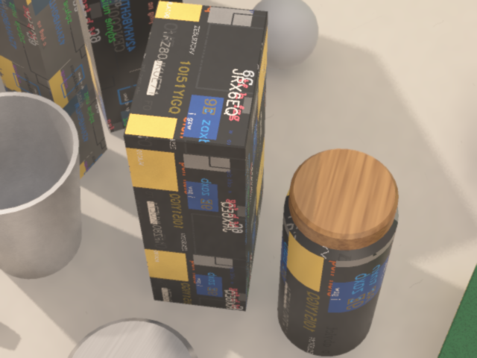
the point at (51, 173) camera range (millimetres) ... 614
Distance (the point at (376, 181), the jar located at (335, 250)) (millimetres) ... 42
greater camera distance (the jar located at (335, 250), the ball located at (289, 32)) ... ball
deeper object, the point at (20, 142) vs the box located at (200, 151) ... point at (20, 142)
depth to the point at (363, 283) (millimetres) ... 495
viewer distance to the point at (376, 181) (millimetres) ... 472
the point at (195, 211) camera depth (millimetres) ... 499
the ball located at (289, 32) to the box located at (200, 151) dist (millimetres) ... 242
